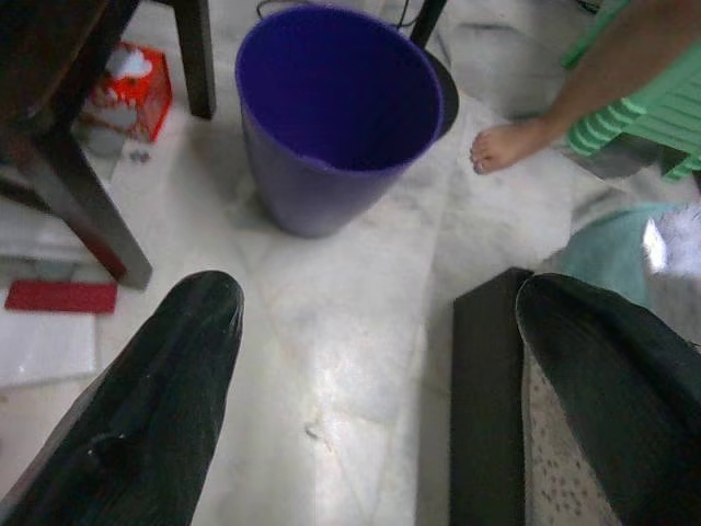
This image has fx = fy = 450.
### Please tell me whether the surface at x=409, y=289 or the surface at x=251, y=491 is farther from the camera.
the surface at x=409, y=289

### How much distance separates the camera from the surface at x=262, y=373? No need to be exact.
28 in

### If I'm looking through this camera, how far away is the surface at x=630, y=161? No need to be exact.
44 in

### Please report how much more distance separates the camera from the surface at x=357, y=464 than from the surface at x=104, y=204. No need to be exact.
8 in

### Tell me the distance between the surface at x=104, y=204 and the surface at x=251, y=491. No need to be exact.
18 in

